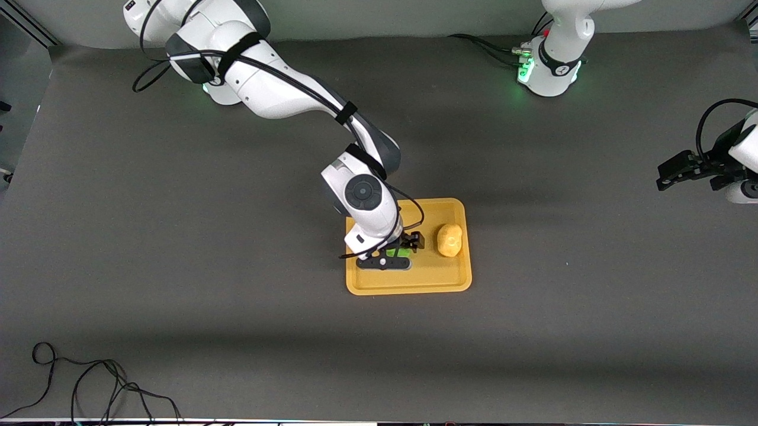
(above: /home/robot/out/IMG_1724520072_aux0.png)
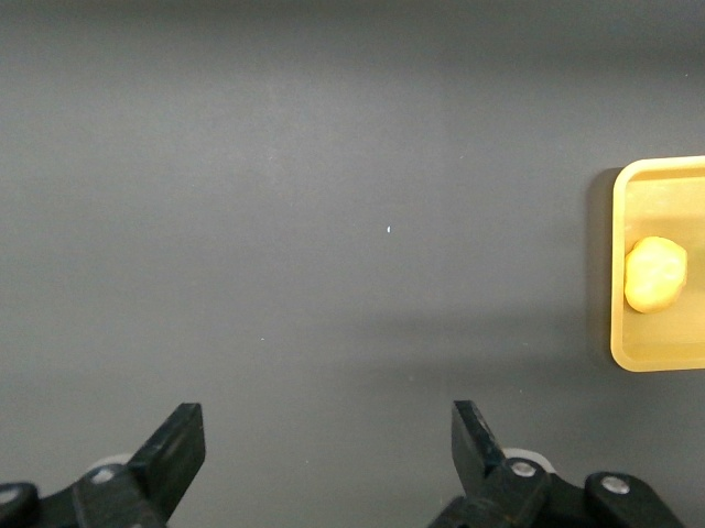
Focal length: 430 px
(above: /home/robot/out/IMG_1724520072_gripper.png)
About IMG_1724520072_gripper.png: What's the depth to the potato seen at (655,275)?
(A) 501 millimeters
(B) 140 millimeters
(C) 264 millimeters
(A) 501 millimeters
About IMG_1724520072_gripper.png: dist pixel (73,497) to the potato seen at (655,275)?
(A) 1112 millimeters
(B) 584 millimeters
(B) 584 millimeters
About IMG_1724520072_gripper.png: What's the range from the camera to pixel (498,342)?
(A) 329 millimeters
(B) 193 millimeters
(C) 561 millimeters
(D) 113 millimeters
(C) 561 millimeters
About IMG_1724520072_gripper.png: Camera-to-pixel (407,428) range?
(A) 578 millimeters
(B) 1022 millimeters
(A) 578 millimeters
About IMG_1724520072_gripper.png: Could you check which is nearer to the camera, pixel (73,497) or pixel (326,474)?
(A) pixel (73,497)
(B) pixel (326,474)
(A) pixel (73,497)
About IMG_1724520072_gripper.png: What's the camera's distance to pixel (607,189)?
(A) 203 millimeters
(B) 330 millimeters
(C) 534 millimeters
(C) 534 millimeters
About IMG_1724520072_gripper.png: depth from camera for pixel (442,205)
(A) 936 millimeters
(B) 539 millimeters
(B) 539 millimeters
